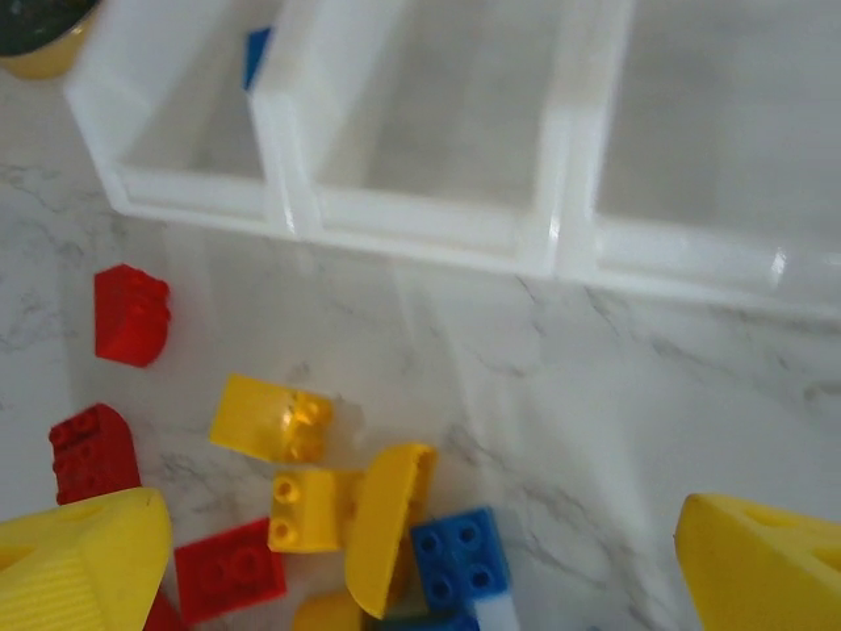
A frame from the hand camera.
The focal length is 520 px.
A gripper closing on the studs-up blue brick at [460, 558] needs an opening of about 3.3 centimetres.
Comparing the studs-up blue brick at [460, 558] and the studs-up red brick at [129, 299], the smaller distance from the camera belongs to the studs-up blue brick.
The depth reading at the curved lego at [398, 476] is 20.0 centimetres.
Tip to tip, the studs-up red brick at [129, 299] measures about 5.1 centimetres.
